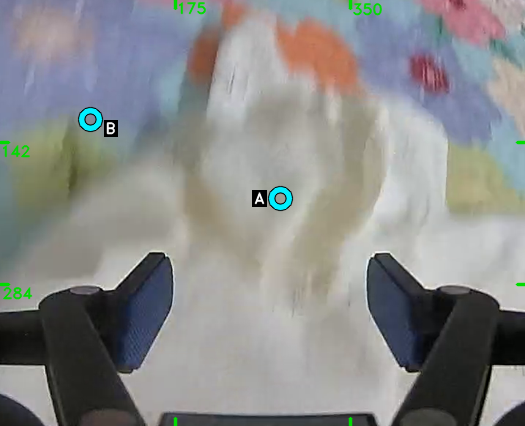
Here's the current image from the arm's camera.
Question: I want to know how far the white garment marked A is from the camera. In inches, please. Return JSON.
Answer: {"estimate_in": 12.3}

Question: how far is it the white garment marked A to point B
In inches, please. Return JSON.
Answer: {"estimate_in": 4.6}

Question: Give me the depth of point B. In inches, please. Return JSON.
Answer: {"estimate_in": 11.7}

